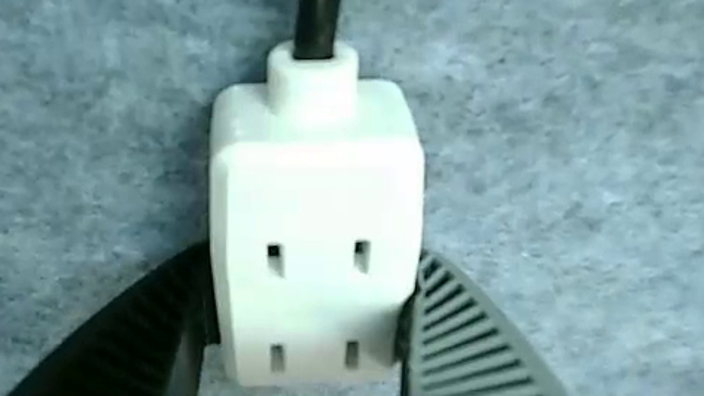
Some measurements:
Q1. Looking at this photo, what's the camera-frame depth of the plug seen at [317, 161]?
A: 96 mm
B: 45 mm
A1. A

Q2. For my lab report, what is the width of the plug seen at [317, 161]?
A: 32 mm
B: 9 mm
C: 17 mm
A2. A

